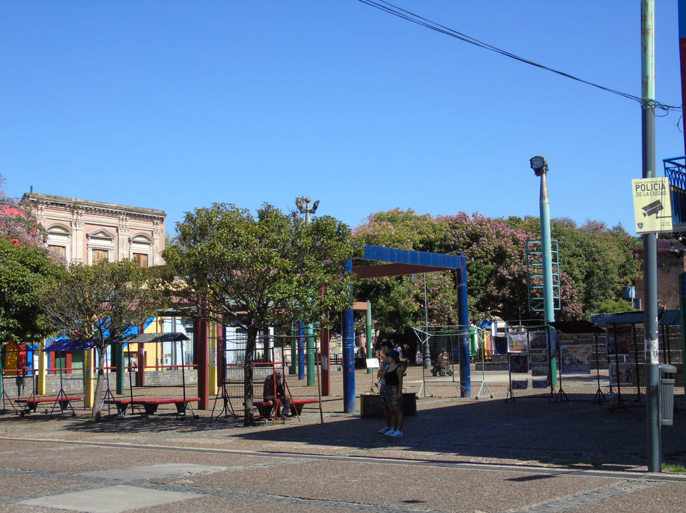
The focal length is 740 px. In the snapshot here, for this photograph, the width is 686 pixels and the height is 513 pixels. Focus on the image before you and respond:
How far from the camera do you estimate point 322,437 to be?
13.8m

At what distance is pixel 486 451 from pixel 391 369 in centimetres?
242

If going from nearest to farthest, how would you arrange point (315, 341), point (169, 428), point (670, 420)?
point (670, 420) < point (169, 428) < point (315, 341)

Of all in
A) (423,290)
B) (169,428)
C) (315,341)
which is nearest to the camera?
(169,428)

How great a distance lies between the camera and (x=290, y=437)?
14.1 metres

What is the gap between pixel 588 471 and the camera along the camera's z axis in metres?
9.48

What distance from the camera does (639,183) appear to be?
31.2ft

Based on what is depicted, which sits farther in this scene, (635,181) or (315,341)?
(315,341)

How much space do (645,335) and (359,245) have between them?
8.55m

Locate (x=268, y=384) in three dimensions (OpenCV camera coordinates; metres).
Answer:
(-1.72, 2.97, 17.08)

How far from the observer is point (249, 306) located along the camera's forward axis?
15.7m

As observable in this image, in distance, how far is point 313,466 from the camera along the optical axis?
34.2ft

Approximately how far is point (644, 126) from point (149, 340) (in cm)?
1718

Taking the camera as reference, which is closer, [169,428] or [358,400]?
[169,428]

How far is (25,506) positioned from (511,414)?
11.3 meters

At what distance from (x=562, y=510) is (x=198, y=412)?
47.7ft

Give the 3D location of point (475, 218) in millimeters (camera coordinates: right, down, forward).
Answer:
(8835, -2515, 49000)

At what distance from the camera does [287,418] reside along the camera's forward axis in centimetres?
1714

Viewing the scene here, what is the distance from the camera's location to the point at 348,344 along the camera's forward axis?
18.3 m

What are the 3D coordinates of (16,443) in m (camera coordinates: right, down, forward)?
(-6.50, 3.72, 14.69)

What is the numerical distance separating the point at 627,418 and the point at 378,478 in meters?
8.06

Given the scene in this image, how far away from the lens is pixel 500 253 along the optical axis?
157ft

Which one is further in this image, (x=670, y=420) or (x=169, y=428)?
(x=169, y=428)
